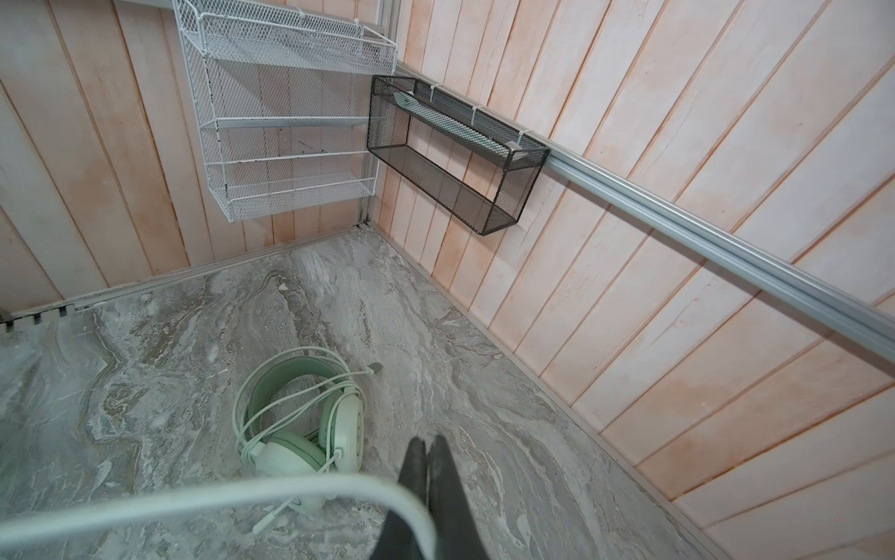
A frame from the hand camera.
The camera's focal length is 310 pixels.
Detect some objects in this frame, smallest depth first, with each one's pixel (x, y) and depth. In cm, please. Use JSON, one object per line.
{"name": "green headphones", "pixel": [274, 450], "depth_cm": 36.7}
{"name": "white mesh shelf rack", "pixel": [280, 94], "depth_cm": 61.3}

